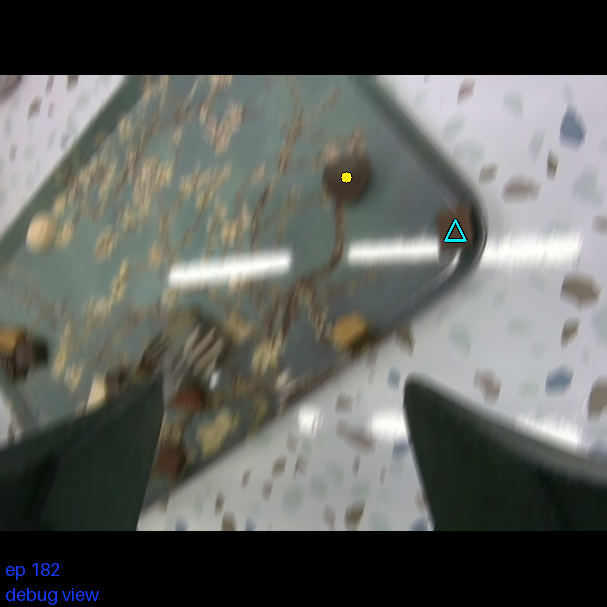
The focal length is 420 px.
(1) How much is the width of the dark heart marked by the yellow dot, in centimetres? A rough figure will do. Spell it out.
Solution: Three centimetres.
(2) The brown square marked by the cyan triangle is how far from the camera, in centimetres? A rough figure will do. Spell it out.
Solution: Twenty-six centimetres.
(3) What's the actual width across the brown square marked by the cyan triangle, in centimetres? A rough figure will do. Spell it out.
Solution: Two centimetres.
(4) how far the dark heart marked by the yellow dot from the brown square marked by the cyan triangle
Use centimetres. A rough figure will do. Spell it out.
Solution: Eight centimetres.
